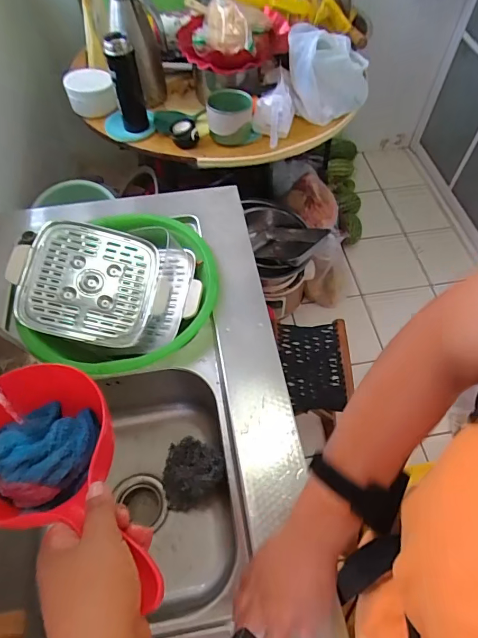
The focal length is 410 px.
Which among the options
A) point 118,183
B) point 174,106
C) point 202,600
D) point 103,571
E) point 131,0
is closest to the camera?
point 103,571

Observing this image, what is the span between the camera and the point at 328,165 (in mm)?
1617

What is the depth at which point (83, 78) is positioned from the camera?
35.74 inches

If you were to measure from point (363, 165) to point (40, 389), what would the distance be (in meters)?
1.595

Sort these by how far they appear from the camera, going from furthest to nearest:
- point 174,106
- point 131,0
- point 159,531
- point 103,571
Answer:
1. point 174,106
2. point 131,0
3. point 159,531
4. point 103,571

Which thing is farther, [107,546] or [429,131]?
[429,131]

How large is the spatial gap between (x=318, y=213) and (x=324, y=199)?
0.052 m

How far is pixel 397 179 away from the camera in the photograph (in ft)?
5.459

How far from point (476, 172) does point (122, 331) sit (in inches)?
56.89

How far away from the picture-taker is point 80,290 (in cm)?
74.0

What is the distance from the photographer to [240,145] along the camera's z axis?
0.935m

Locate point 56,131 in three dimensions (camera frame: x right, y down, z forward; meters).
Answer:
(-0.711, -0.725, 1.628)

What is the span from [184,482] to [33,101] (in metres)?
1.454

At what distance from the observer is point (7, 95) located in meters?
1.441

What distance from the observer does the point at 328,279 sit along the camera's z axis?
1479mm

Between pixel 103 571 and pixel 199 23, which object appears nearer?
pixel 103 571

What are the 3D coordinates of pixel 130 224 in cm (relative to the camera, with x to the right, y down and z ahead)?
(-21.4, -18.6, 81.7)

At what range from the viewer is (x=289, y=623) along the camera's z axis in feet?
1.231

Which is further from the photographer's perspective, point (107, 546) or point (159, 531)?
point (159, 531)

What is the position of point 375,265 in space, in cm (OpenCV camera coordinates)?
(51.9, -20.0, 156.3)

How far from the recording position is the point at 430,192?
163.0 centimetres

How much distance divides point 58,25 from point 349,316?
1.265 metres

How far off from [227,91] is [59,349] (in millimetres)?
651
